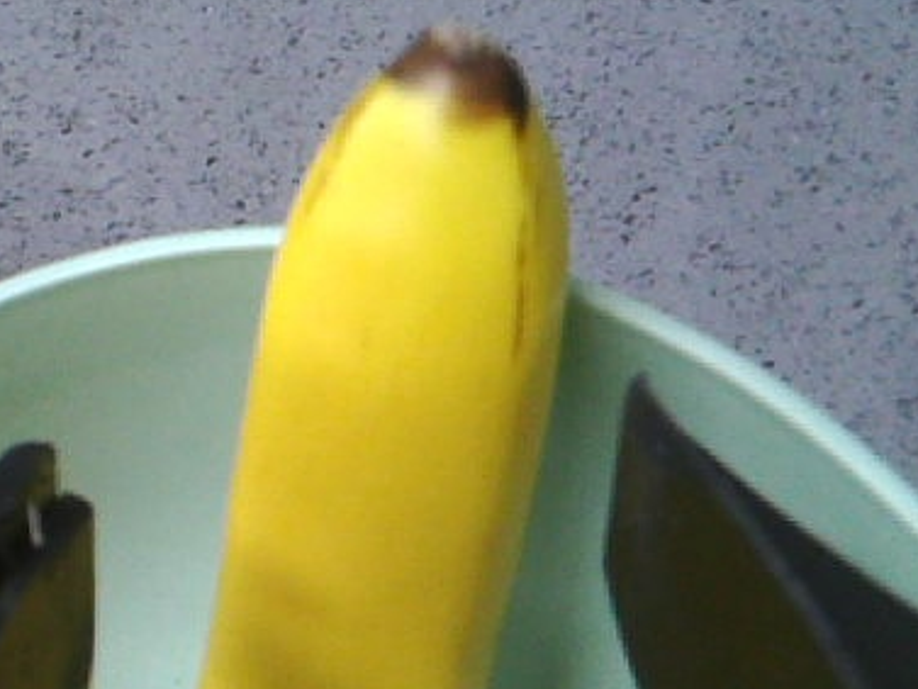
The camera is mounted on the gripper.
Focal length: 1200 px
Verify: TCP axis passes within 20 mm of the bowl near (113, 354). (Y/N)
N

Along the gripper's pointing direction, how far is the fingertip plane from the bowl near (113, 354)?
6.0 cm

